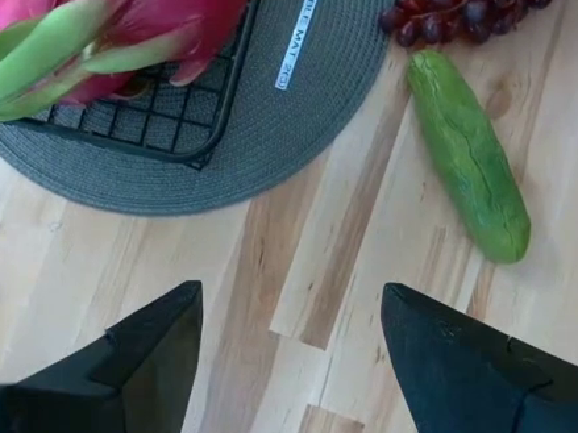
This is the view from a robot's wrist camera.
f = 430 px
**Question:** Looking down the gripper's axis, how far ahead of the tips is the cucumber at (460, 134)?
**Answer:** Roughly 19.5 centimeters ahead of the tips.

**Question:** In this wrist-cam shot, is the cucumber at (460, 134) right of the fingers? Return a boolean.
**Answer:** True

